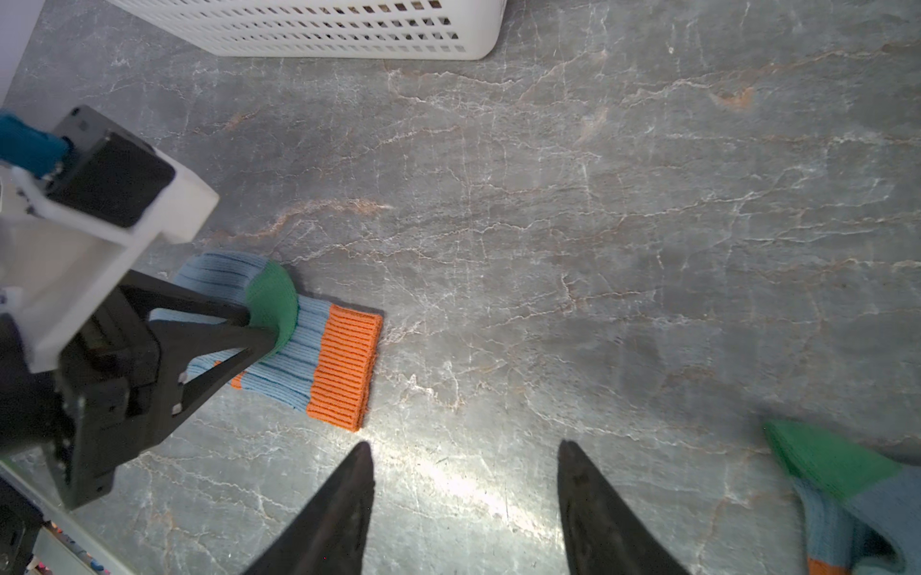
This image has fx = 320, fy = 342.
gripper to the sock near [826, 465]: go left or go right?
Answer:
right
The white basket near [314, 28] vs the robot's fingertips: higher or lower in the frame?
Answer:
higher
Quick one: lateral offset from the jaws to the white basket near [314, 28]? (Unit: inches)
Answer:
4.1 in left
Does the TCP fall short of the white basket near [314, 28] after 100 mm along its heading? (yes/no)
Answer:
yes
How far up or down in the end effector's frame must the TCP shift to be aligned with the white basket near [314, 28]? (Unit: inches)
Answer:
5.2 in up
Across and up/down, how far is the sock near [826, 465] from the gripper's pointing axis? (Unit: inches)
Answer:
6.0 in right, 1.5 in down
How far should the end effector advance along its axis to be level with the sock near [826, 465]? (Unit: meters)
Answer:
around 0.027 m
